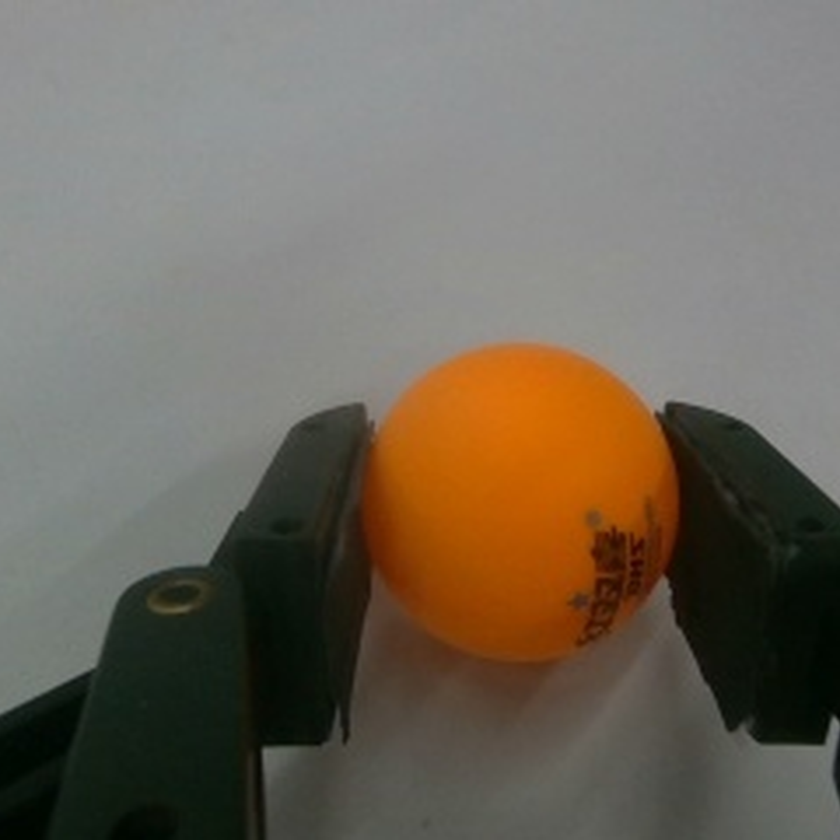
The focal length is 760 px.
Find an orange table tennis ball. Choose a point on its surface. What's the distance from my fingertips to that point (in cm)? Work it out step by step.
Where the fingertips would meet: pixel (506, 470), depth ≈ 11.4 cm
Orange table tennis ball: pixel (519, 481), depth ≈ 6.9 cm
Forward = object depth - fingertip depth = 6.9 - 11.4 = -4.5 cm
Right of the fingertips ≈ -0.2 cm
Down from the fingertips ≈ -0.2 cm
Distance = √(forward² + right² + down²) = √((-4.5)² + (-0.2)² + (-0.2)²) = 4.5 cm
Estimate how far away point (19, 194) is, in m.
0.15
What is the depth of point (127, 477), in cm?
12.0
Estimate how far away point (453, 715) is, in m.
0.10
